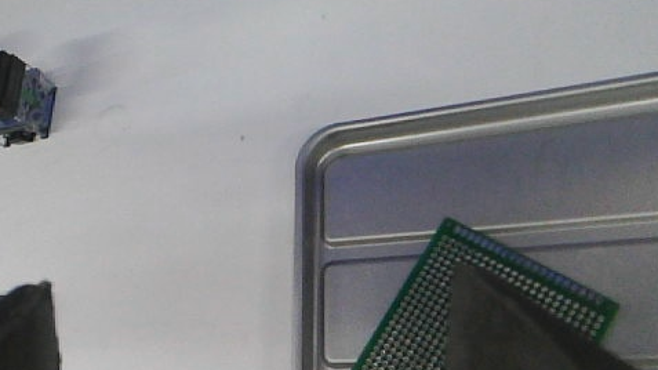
What side-to-side motion aligns the claw with the tray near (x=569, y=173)? Right 11.1 cm
How far should I advance the hand so its fingertips are level with the tray? 12.2 cm
